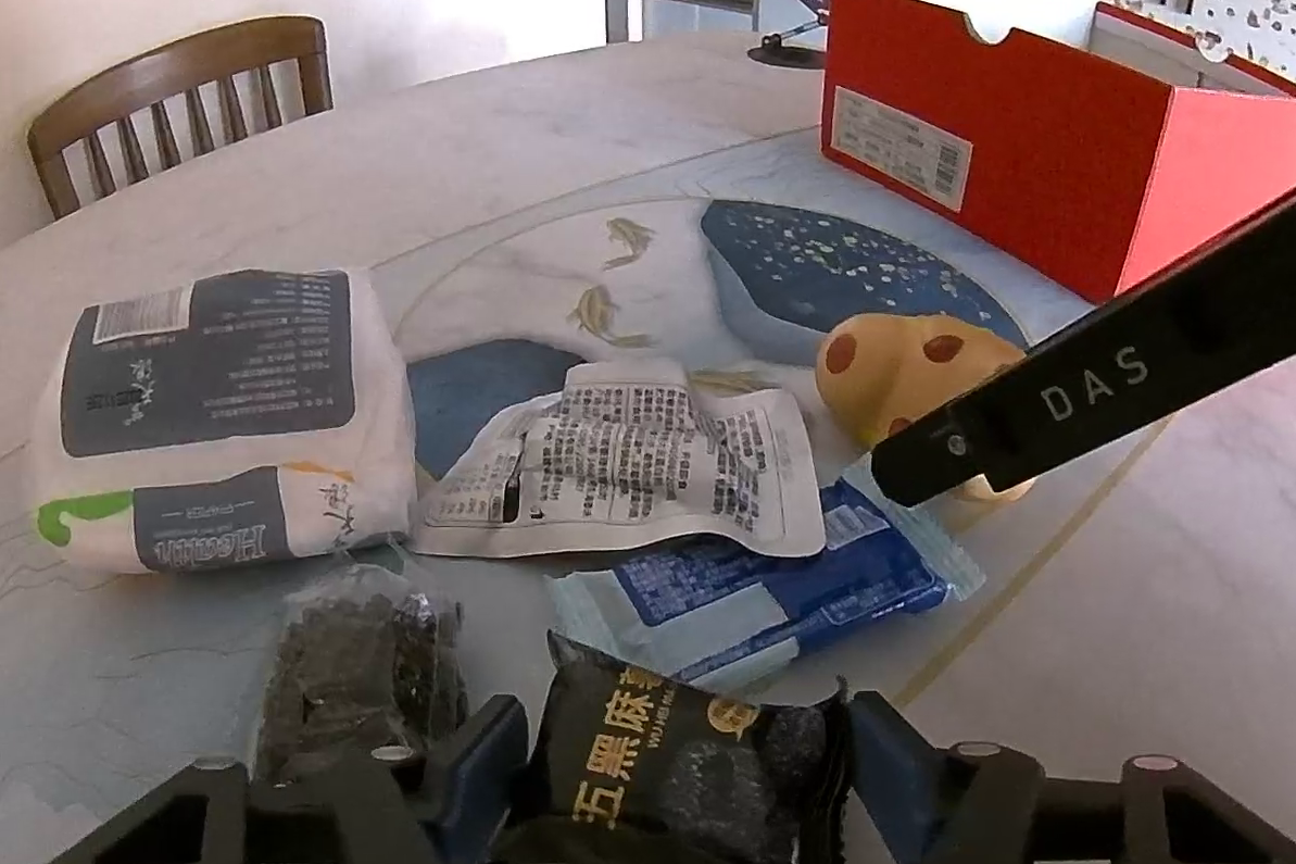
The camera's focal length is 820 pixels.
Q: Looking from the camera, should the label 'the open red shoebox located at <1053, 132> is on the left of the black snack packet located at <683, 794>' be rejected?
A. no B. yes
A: B
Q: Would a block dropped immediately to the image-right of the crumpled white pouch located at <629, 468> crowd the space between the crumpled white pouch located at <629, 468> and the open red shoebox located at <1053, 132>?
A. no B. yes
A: B
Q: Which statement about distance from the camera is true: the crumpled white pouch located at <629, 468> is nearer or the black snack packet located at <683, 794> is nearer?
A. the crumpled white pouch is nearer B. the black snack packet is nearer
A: B
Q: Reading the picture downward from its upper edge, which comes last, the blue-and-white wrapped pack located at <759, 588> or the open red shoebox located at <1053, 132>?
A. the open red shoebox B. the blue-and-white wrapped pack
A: B
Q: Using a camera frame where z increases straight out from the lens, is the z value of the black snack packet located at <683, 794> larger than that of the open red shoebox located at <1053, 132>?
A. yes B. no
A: B
